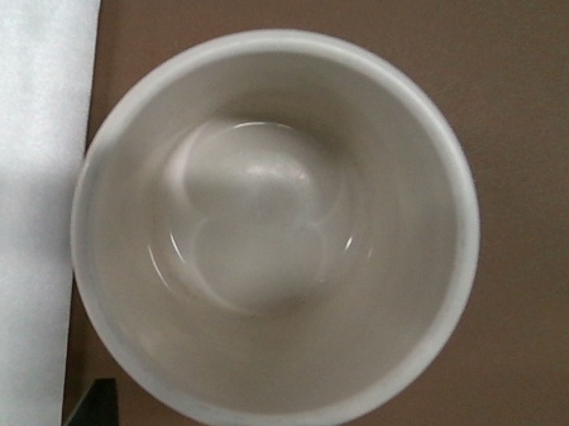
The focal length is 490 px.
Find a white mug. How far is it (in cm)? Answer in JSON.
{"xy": [276, 214], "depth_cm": 19.7}
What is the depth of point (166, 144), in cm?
16.7
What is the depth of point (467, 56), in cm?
19.0
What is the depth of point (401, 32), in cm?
19.0
